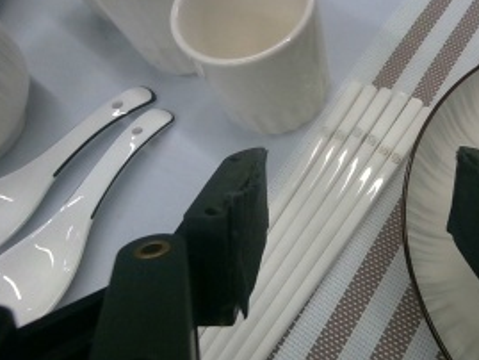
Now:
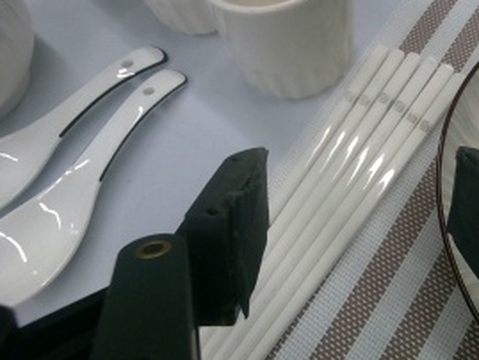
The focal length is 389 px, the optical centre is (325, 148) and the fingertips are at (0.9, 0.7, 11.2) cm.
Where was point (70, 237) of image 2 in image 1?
[63, 274]
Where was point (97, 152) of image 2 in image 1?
[89, 189]
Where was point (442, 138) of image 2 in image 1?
[408, 171]
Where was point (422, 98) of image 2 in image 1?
[393, 132]
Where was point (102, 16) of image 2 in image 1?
[94, 58]
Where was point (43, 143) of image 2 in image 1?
[38, 183]
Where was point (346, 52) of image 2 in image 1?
[321, 90]
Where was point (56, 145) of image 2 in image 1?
[50, 184]
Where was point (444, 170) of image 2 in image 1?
[409, 203]
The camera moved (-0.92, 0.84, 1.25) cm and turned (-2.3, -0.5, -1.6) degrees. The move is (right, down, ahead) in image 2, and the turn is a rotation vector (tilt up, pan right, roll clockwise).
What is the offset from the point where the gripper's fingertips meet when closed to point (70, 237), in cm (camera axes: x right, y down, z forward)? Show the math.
Same point in image 1: (63, 274)
Lens distortion: small
Corrected for the turn = (63, 274) rotated by (2.3, 0.5, 1.6) degrees = (68, 249)
Parallax in y = 249 - 237 = 12 px
Pixels from centre = 249 - 148 = 101 px
Depth = (focal length · move down - pixels from centre · move ahead) / parallax = (389 · 0.84 - 101 · 1.25) / 12 = (326.76 - 126.25) / 12 = 200.51 / 12 = 16.7 cm
Right of the camera = (x - centre x) · depth / focal length = (70 - 325) · 16.7 / 389 = -10.9 cm
Down from the camera = (y - centre y) · depth / focal length = (237 - 148) · 16.7 / 389 = 3.8 cm
From the fingertips = (right, down, depth) - fingertips = (-10.9, 3.8, 16.7) - (0.9, 0.7, 11.2) = (-11.8, 3.1, 5.5) cm
If I closed now, would that point be between the fingertips? no
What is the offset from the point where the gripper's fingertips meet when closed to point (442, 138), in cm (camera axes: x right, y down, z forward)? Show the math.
Same point in image 1: (408, 171)
Lens distortion: small
Corrected for the turn = (408, 171) rotated by (2.3, 0.5, 1.6) degrees = (411, 158)
Parallax in x = 411 - 442 = -31 px
Pixels from centre = 411 - 325 = 86 px
Depth = (focal length · move right - pixels from centre · move ahead) / parallax = (389 · (-0.92) - 86 · 1.25) / (-31) = (-357.88 - 107.5) / (-31) = -465.38 / (-31) = 15.0 cm
Right of the camera = (x - centre x) · depth / focal length = (442 - 325) · 15.0 / 389 = 4.5 cm
Down from the camera = (y - centre y) · depth / focal length = (138 - 148) · 15.0 / 389 = -0.4 cm
From the fingertips = (right, down, depth) - fingertips = (4.5, -0.4, 15.0) - (0.9, 0.7, 11.2) = (3.6, -1.1, 3.8) cm
If I closed now, would that point be between the fingertips? no
